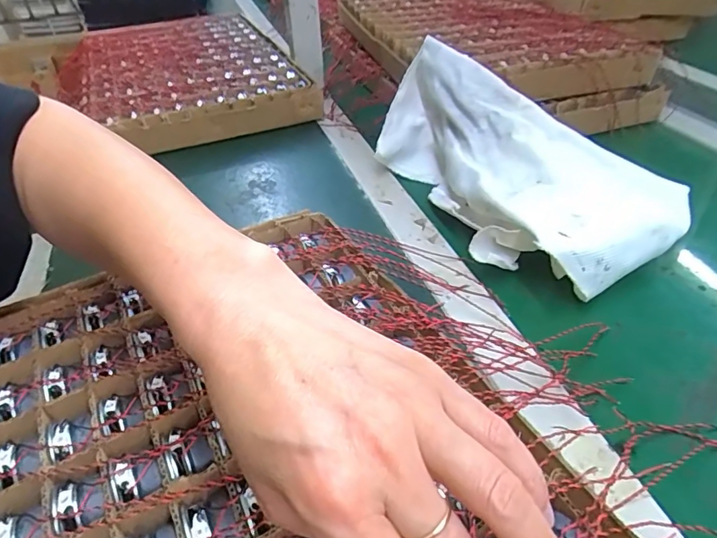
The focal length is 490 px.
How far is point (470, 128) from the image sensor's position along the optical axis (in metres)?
0.47

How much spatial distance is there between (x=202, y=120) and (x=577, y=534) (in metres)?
0.57

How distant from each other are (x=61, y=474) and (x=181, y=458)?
57mm

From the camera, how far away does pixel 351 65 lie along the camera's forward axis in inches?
30.32

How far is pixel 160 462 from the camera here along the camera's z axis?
0.800ft

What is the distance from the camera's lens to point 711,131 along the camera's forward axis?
57.0 cm

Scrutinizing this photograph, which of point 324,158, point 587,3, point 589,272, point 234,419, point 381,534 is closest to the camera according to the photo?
point 381,534

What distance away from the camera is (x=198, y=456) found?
0.25 meters

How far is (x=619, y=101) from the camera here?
56.3 cm

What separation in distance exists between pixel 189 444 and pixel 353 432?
0.13m

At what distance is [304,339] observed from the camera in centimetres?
18.6

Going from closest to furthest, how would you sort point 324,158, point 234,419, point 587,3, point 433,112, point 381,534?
1. point 381,534
2. point 234,419
3. point 433,112
4. point 324,158
5. point 587,3

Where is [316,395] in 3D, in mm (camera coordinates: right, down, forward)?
(-14, 43, 167)

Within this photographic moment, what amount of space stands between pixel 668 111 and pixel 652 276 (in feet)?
1.03

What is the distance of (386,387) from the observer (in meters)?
0.17

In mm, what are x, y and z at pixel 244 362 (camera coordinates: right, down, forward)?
(-42, 34, 181)

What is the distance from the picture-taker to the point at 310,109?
0.64m

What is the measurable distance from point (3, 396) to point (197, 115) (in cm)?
41.2

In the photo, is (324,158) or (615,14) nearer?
(324,158)

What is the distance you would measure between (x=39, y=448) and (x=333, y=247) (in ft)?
0.71

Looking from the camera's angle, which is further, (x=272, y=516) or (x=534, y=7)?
(x=534, y=7)

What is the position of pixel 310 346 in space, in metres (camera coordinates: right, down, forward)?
(-0.018, 0.029, 0.184)

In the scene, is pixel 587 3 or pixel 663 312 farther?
pixel 587 3
